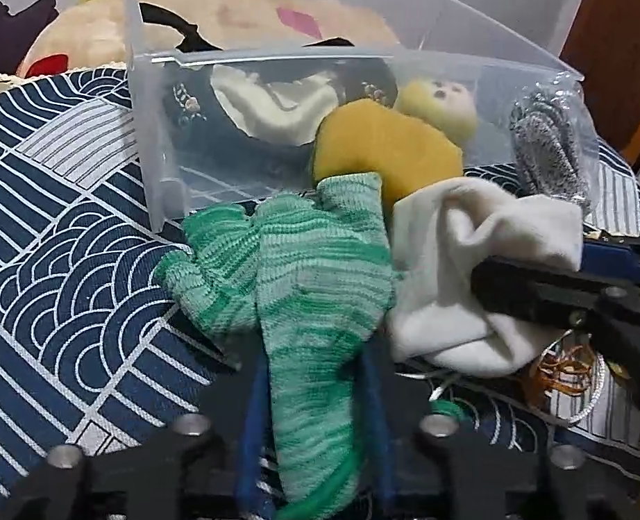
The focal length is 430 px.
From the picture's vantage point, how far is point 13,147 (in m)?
0.191

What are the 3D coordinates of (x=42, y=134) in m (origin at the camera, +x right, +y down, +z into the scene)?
(-0.161, -0.071, 0.201)

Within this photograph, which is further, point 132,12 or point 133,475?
point 132,12

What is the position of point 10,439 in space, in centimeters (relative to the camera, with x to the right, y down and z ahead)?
(-9.9, 6.0, 10.2)

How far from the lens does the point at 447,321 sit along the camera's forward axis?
0.129m

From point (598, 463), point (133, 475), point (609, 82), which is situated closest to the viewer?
point (133, 475)

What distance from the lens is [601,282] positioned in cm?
10.3

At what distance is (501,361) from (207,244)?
101 mm

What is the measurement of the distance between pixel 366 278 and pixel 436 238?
32 millimetres

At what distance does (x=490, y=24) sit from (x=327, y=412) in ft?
0.968

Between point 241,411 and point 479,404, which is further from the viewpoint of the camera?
point 479,404

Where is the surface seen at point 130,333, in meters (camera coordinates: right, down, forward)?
(-0.066, 0.026, 0.138)

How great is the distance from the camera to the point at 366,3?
0.292 metres

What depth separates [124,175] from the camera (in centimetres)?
18.9

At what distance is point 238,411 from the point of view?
87mm

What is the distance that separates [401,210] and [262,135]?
0.203ft

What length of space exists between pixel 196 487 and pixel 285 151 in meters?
0.138

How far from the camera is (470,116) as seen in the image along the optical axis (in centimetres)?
20.2

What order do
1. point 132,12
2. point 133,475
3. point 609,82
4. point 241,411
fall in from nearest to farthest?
point 133,475
point 241,411
point 132,12
point 609,82

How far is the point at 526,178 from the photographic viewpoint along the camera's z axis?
21.3 centimetres

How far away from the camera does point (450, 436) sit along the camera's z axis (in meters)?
0.076

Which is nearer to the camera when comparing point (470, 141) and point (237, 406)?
point (237, 406)
